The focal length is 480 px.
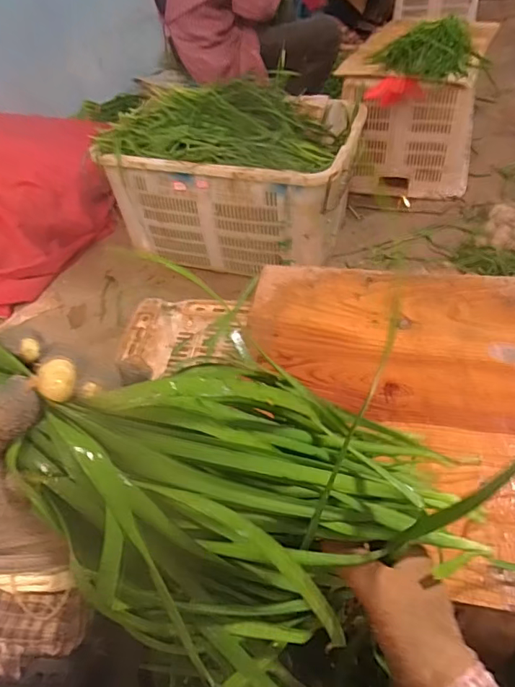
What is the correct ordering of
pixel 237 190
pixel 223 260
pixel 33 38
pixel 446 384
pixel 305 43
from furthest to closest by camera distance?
pixel 33 38 > pixel 305 43 > pixel 223 260 > pixel 237 190 > pixel 446 384

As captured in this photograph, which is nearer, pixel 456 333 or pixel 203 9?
pixel 456 333

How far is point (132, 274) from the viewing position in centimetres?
147.3

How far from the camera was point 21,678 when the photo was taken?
0.226 metres

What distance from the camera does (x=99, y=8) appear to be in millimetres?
2355

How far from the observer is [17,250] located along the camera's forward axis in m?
1.502

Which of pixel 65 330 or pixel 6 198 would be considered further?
pixel 6 198

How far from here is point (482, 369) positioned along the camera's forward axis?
2.077 ft

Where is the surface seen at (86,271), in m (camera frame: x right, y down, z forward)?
(-0.553, -0.232, 1.561)

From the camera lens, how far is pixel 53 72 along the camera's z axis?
2304mm

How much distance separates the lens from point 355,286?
0.749 metres

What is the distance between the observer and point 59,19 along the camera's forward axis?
221.4cm

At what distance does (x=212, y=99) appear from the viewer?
145.3 cm

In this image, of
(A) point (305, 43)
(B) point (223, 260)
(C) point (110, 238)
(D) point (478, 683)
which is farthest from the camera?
(A) point (305, 43)

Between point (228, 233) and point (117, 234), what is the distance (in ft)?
1.495

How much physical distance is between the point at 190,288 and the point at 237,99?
611 mm

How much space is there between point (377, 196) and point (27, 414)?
165.0cm

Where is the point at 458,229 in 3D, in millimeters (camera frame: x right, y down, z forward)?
(657, -374, 1582)

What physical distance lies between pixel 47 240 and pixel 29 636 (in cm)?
156.5

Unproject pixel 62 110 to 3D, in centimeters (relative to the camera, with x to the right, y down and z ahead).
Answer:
(-96.9, -115.9, 240.2)

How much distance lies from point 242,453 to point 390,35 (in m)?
2.051

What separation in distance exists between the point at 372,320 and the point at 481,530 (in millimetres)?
306

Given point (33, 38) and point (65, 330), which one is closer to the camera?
point (65, 330)
